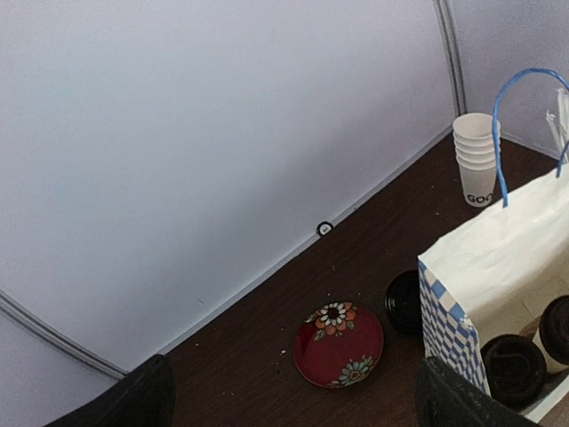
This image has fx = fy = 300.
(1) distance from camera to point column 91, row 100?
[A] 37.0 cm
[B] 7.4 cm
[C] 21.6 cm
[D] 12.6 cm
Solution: [A]
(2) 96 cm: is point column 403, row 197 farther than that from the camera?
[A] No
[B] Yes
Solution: [A]
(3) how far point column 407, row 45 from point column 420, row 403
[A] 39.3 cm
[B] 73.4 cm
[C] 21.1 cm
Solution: [B]
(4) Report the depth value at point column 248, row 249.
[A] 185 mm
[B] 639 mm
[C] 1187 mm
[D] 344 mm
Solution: [B]
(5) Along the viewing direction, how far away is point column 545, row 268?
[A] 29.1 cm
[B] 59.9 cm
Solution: [A]
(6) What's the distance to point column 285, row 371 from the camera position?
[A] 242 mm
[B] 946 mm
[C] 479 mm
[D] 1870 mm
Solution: [C]
